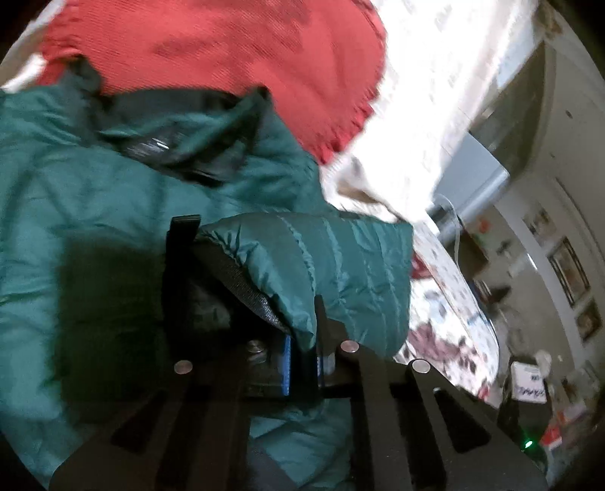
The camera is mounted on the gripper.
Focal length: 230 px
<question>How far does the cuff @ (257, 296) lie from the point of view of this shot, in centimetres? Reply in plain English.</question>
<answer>The camera is separated from the cuff @ (257, 296) by 8.7 cm.</answer>
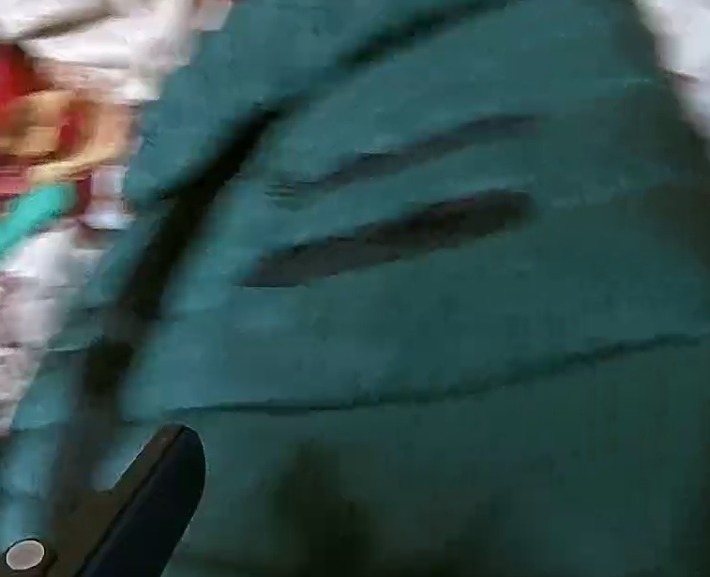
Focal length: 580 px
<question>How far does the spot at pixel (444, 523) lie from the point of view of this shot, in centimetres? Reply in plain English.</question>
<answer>The camera is separated from the spot at pixel (444, 523) by 10.1 cm.</answer>
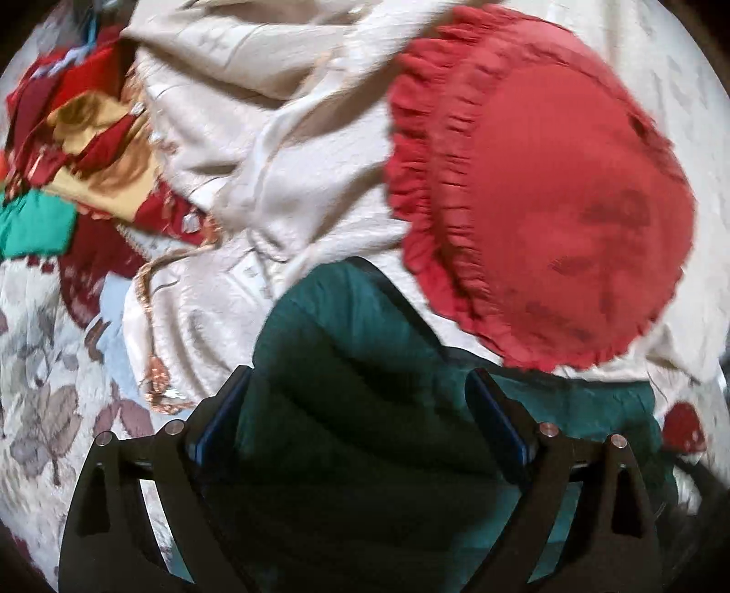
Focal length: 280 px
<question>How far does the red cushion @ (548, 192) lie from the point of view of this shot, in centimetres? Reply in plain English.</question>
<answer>The camera is separated from the red cushion @ (548, 192) by 16.6 cm.</answer>
